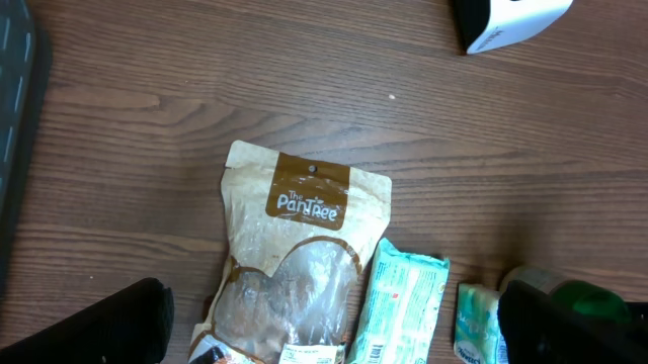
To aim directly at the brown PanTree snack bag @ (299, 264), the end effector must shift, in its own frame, down.
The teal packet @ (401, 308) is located 23.9 cm from the end effector's fingertips.
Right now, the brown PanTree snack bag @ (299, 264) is 19.1 cm from the gripper tips.
